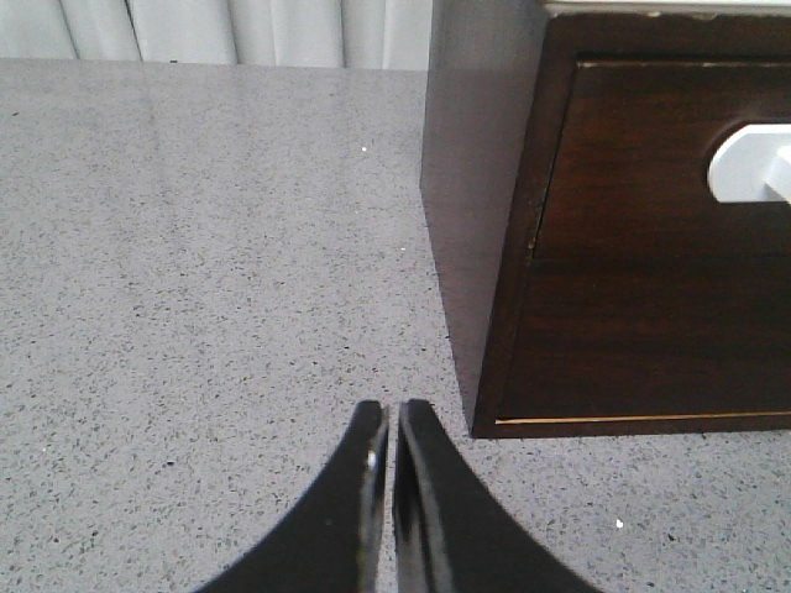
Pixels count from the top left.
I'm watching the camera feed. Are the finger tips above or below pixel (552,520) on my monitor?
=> Above.
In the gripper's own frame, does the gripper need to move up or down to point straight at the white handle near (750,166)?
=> Up.
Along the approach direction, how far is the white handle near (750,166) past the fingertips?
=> 112 mm.
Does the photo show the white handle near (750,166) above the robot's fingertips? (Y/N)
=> Y.
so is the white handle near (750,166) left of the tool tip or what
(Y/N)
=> N.
